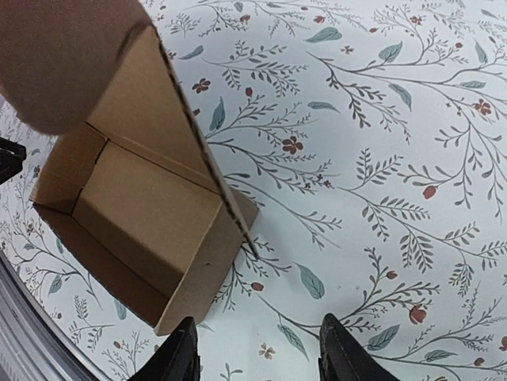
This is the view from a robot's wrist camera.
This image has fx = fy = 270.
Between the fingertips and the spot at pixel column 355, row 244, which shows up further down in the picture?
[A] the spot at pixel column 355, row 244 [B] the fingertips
[B] the fingertips

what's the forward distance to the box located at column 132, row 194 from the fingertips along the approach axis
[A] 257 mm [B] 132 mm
[B] 132 mm

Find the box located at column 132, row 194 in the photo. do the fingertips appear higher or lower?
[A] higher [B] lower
[B] lower

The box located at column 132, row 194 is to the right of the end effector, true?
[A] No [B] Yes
[A] No

